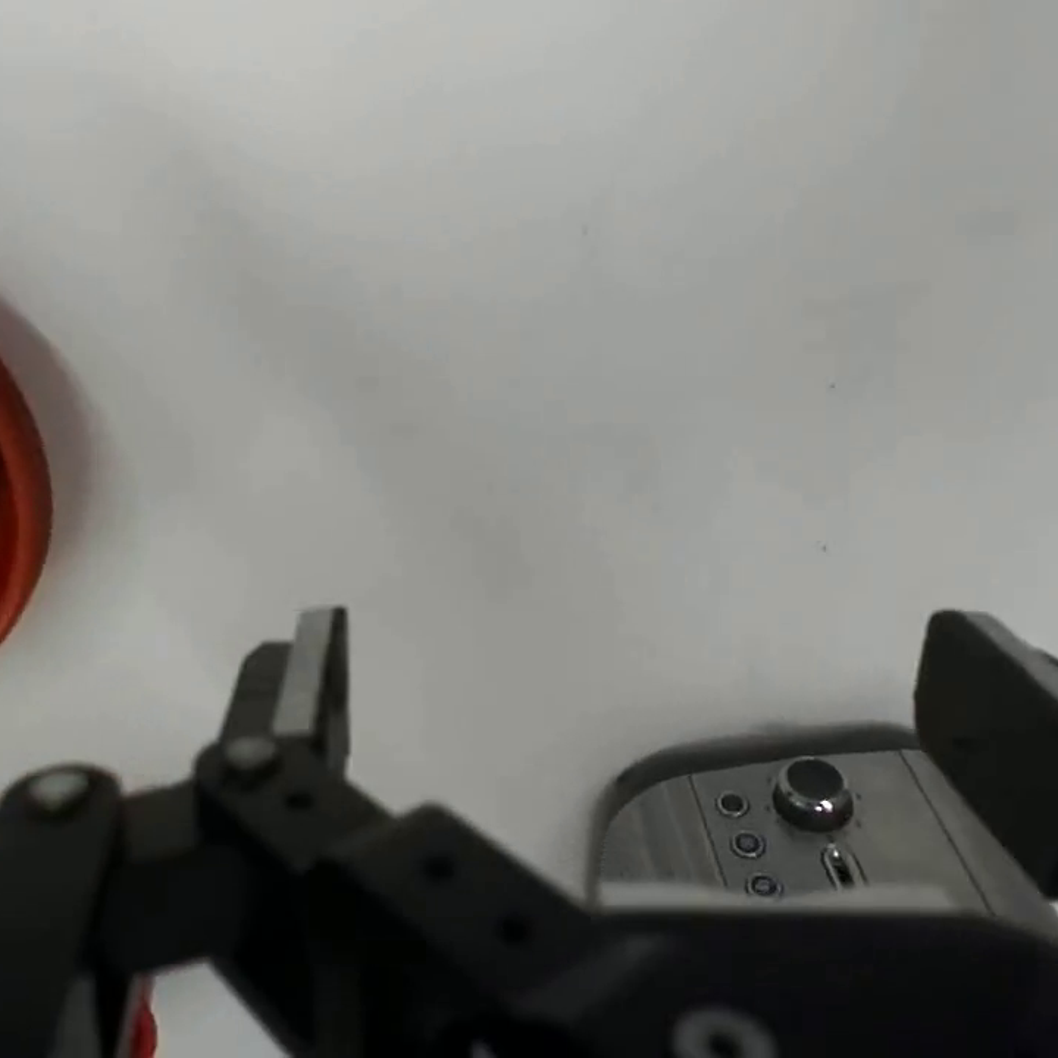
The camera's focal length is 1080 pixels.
Q: would the knob be more than 1cm across
A: Yes.
Q: Estimate the camera's range to the knob. Report lengths in centimetres. Roughly is fine. Reply in plain English.
A: Measured from the camera, the knob is 39cm away.
